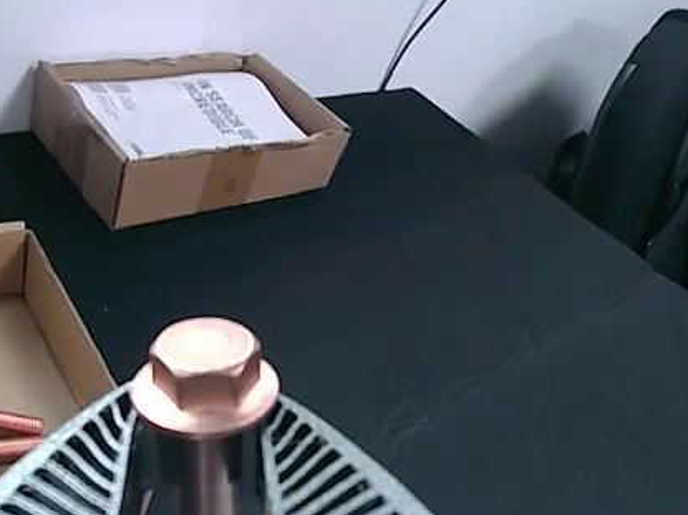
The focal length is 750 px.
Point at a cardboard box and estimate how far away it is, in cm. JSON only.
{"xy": [128, 192], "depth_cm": 46.2}
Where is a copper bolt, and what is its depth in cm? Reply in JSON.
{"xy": [206, 388], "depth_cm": 10.7}
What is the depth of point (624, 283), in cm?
66.7
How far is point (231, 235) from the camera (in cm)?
51.5
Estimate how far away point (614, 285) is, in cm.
66.0
